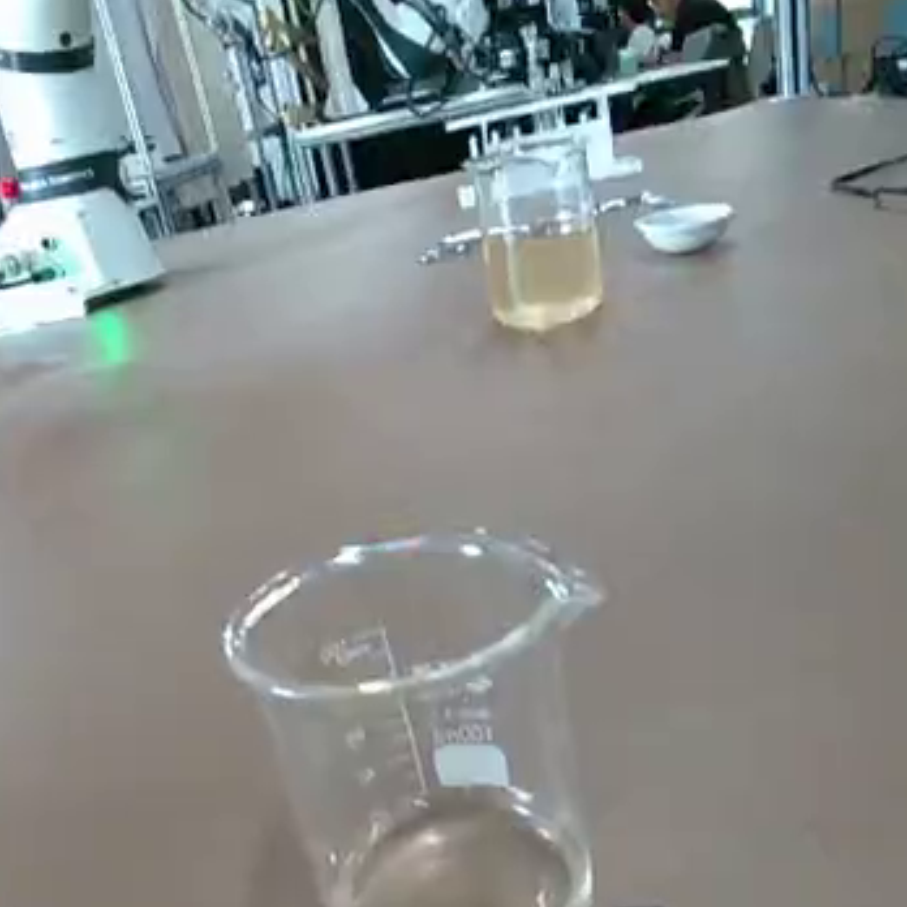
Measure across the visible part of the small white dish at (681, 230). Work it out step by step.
True span ≈ 5.9 cm
Edge pixels: (639, 229), (725, 229)
Span in pixels = 725 − 639 = 86 px
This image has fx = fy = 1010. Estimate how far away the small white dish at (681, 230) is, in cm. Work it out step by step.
Distance = focal length × true span ÷ span in pixels = 1010 × 5.9 ÷ 86 = 69.3 cm
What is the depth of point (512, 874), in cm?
19.7
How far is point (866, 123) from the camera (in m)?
1.147
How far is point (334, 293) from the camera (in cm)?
88.5
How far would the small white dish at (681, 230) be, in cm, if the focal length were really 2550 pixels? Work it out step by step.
Distance = focal length × true span ÷ span in pixels = 2550 × 5.9 ÷ 86 = 174.9 cm
